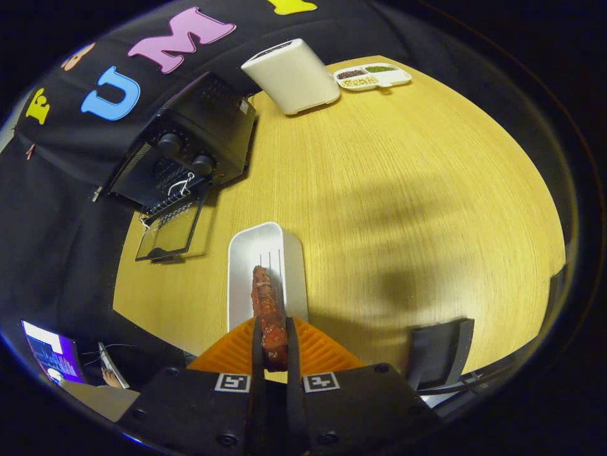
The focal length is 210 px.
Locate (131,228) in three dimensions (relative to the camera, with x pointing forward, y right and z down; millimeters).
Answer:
(632, -692, -5)

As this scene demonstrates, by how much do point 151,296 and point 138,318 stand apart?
116 millimetres

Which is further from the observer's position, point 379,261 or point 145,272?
point 145,272

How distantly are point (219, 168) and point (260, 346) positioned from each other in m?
0.303

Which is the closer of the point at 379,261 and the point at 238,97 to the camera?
the point at 379,261

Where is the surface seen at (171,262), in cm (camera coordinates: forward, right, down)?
(35.9, -26.9, 8.1)

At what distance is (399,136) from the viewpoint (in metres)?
0.237

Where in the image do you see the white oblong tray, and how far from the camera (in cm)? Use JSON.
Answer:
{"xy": [241, 266], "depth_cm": 21.7}

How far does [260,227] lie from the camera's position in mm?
211

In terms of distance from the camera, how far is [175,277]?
33.2cm

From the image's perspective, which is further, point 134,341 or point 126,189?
point 134,341

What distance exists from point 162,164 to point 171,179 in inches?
3.10

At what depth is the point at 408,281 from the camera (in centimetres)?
16.7

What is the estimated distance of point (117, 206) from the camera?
0.843 m

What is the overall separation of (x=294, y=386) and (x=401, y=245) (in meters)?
0.168

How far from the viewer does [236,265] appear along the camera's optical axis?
0.697 ft

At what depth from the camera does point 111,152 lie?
2.048 ft

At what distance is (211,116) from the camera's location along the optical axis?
26.8 centimetres
